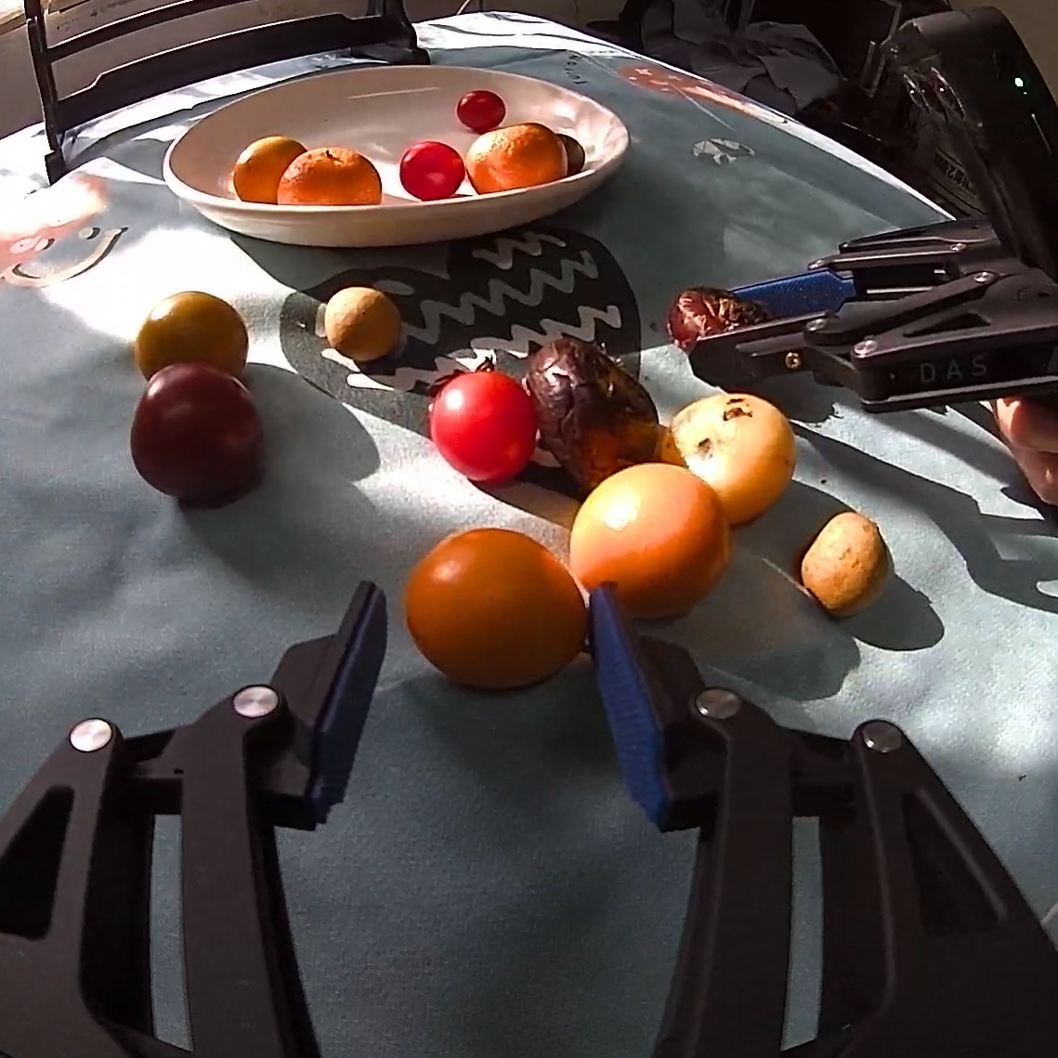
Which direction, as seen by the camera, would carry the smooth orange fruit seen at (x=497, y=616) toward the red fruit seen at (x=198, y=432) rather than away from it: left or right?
left
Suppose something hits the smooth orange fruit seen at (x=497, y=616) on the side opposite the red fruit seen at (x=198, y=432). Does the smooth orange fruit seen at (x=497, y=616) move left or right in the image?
left
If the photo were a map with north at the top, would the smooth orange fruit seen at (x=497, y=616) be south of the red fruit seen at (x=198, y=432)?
yes
